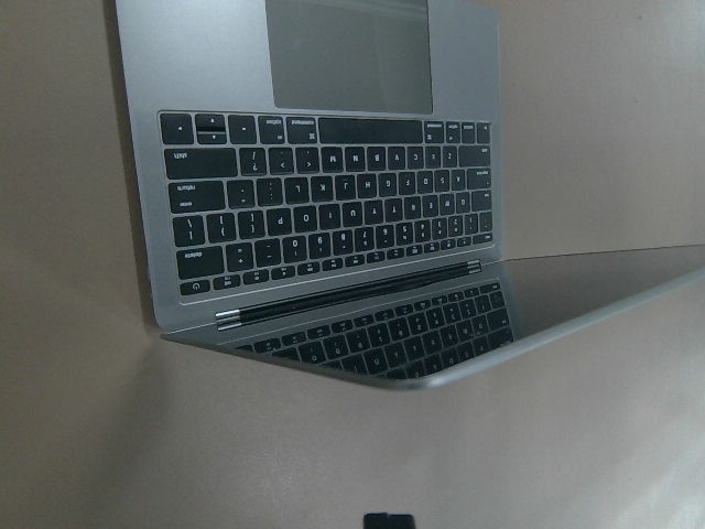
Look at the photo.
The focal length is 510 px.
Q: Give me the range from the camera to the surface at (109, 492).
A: Estimated at 28.1 centimetres.
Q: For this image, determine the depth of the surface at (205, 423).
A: The surface at (205, 423) sits about 31.2 centimetres away.
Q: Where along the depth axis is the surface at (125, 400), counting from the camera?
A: Estimated at 28.3 centimetres.
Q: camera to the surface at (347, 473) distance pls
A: The camera is 38.2 centimetres from the surface at (347, 473).
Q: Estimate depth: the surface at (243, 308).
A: Around 31.2 centimetres.
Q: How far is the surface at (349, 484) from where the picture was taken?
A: Maybe 38.4 centimetres.
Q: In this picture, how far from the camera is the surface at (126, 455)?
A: About 28.5 centimetres from the camera.
